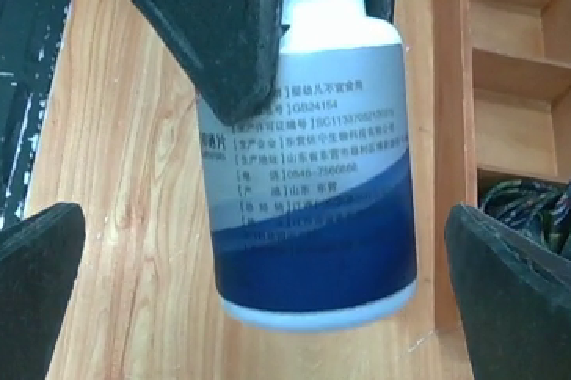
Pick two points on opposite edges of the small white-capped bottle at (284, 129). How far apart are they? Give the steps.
Physical span ~ 4.6 cm
Edge pixels: (199, 134), (407, 122)
Span in the image = sqrt((407 - 199)**2 + (134 - 122)**2) = 208 px
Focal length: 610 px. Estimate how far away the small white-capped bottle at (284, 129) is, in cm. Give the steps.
Distance from the camera = focal length * physical span / span in the image = 610 * 4.6 / 208 = 13.5 cm
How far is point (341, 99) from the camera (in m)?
0.124
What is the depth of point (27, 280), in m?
0.121
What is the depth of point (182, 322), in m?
0.335
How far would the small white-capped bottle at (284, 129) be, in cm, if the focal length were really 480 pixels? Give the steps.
Distance from the camera = focal length * physical span / span in the image = 480 * 4.6 / 208 = 10.6 cm
